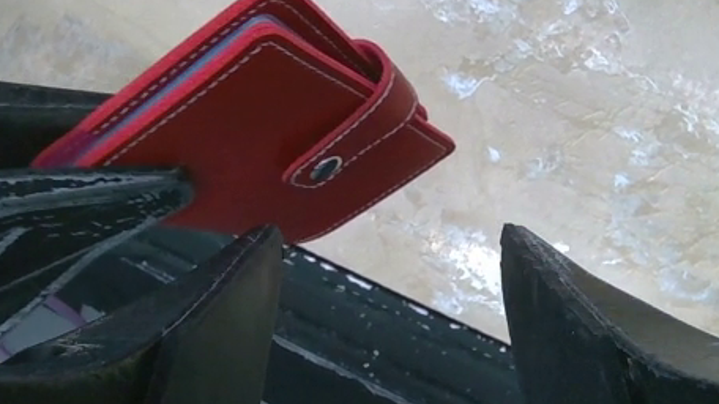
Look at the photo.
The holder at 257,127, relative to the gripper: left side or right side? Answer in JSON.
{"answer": "left"}
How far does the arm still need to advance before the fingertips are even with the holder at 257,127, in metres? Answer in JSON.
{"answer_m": 0.020}
